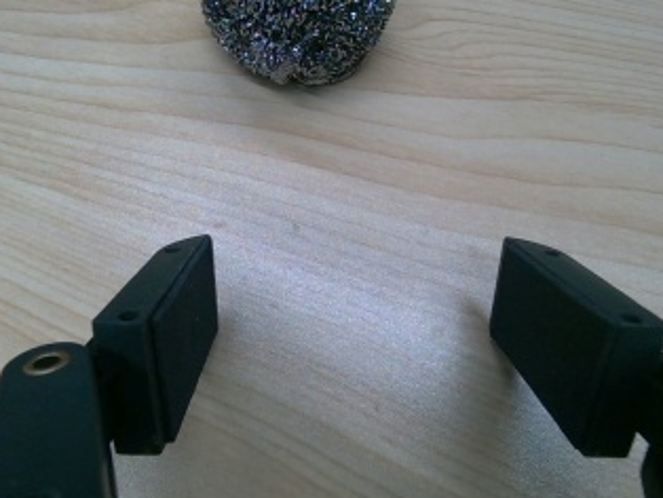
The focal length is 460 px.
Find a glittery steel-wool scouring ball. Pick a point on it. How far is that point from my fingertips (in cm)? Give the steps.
Where the fingertips would meet: pixel (353, 288), depth ≈ 11.2 cm
Glittery steel-wool scouring ball: pixel (300, 34), depth ≈ 12.0 cm
Forward = object depth - fingertip depth = 12.0 - 11.2 = 0.8 cm
Right of the fingertips ≈ -1.3 cm
Down from the fingertips ≈ -6.6 cm
Straight-line distance = sqrt(forward^2 + right^2 + down^2) = sqrt(0.8^2 + (-1.3)^2 + (-6.6)^2) = 6.8 cm
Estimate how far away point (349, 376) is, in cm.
10.1
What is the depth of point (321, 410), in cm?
9.7
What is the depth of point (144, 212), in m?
0.120
